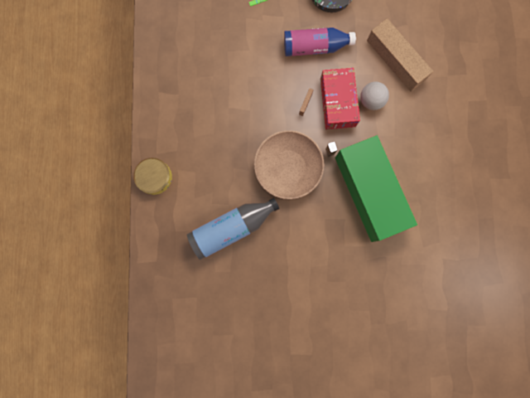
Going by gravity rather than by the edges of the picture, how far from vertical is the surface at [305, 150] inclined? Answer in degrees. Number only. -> 54
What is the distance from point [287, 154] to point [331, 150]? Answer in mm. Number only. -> 111
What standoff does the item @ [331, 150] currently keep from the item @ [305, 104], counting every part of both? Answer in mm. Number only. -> 99
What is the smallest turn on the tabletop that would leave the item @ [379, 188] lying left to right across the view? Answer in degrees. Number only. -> 68
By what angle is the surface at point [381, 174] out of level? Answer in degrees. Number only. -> 0
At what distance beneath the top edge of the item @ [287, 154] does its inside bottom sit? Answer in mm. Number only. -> 39
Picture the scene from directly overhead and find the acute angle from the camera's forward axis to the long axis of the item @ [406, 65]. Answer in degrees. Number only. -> 36
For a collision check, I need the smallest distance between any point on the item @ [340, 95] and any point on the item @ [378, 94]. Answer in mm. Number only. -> 13
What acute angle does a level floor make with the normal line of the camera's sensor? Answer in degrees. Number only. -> 82
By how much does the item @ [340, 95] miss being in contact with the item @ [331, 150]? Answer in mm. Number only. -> 45
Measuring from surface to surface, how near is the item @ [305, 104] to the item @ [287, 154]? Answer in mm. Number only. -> 55
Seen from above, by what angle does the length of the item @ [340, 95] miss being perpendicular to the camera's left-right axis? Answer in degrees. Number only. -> 3
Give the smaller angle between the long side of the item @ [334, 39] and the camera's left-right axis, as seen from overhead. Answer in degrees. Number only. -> 4
